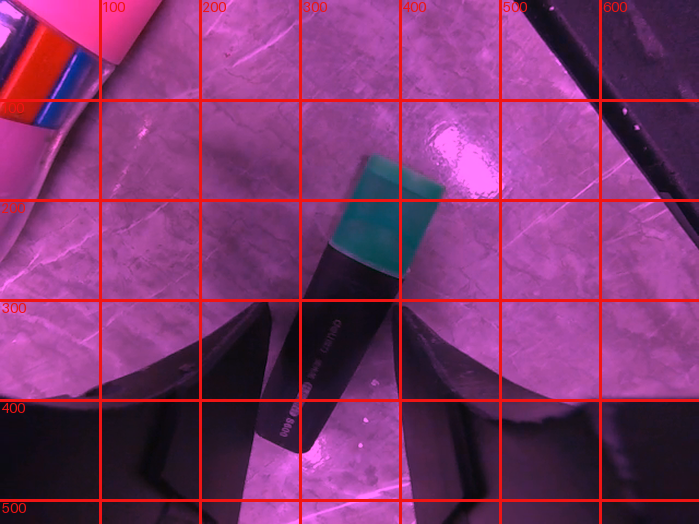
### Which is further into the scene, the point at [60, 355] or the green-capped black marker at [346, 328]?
The point at [60, 355].

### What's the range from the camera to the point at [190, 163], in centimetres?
14.3 cm.

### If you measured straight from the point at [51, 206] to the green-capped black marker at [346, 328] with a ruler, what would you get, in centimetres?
11.0 cm.

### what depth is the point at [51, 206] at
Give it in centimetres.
14.7 cm.

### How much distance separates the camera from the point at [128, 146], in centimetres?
14.3 cm.

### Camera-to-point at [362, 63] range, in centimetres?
13.7 cm.

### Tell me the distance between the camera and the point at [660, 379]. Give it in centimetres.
15.7 cm.

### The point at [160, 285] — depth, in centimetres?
15.2 cm.

